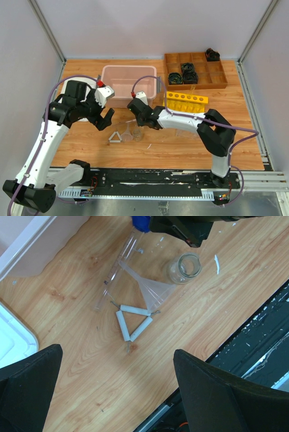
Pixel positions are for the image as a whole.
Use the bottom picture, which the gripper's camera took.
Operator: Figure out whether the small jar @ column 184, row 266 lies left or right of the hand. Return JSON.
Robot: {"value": "right"}
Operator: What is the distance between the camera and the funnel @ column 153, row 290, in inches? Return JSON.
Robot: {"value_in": 12.8}
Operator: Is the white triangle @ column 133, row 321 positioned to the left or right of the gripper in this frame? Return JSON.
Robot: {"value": "right"}
